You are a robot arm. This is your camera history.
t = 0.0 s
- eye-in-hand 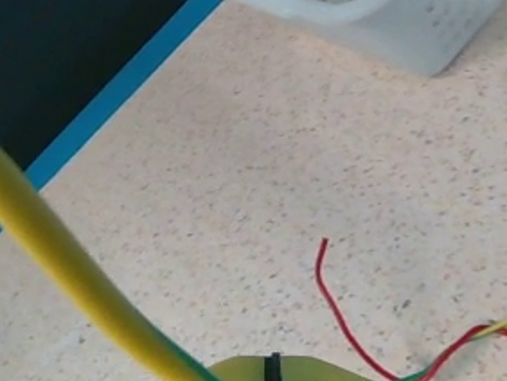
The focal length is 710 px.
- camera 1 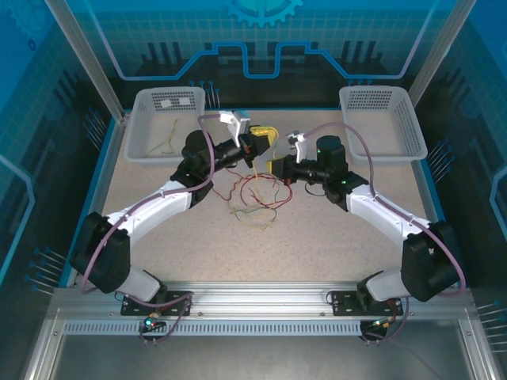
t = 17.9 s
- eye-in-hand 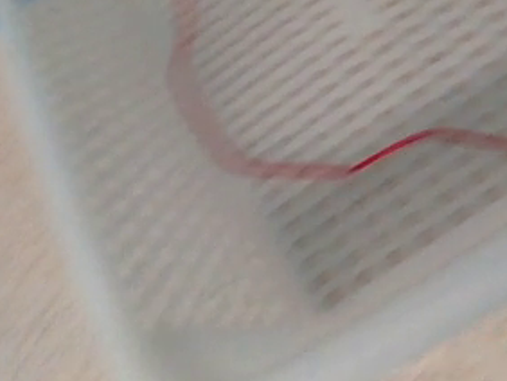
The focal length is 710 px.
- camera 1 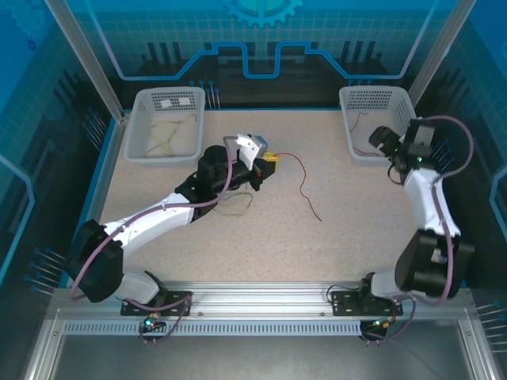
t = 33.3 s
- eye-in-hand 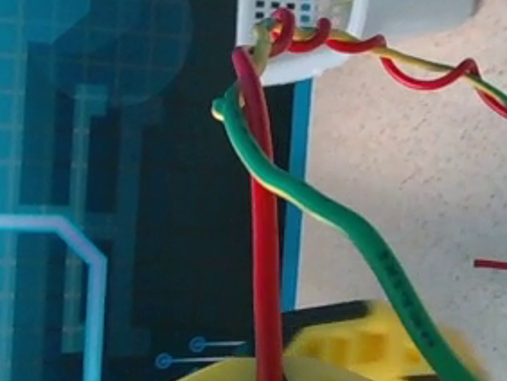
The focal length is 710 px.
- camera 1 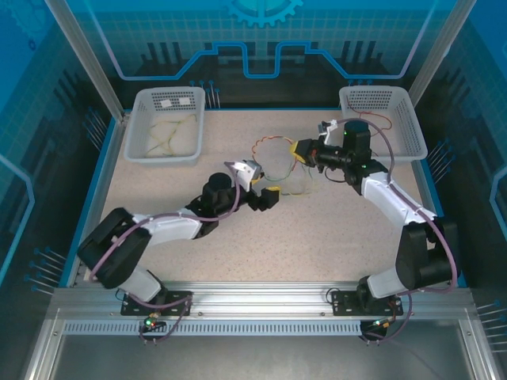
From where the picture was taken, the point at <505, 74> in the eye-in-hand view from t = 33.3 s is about 43 cm away.
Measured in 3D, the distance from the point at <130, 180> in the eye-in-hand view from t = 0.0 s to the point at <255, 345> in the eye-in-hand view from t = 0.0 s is 23 cm.
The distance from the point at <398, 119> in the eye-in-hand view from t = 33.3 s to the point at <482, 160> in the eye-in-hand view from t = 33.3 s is 12 cm.
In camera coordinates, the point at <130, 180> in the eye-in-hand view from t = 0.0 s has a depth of 59 cm.
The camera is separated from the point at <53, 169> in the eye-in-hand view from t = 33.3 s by 76 cm.
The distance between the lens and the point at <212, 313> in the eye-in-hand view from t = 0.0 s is 45 cm.
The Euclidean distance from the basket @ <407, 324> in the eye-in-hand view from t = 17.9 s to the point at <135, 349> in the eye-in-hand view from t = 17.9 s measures 9 cm.
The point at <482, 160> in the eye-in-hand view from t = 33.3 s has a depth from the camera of 46 cm.
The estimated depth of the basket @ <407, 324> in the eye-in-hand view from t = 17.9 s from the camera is 19 cm.
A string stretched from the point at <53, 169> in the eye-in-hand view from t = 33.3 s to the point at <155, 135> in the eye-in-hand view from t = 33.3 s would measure 12 cm.
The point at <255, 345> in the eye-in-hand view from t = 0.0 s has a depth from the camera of 41 cm.
